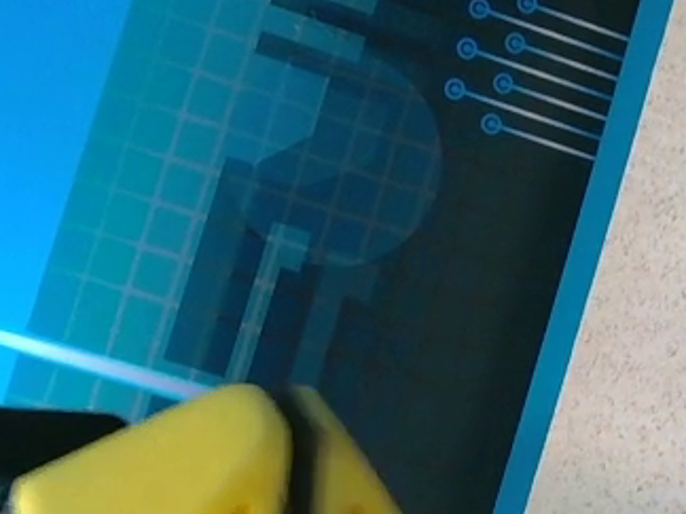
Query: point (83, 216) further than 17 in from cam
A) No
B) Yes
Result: B
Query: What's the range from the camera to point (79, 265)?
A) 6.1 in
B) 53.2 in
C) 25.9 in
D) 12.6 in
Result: C
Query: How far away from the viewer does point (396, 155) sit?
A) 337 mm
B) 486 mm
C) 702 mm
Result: C
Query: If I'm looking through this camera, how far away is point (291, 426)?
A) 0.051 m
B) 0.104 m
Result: B
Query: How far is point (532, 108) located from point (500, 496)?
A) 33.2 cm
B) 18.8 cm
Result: A
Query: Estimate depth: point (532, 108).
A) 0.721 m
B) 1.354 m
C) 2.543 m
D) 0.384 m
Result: A
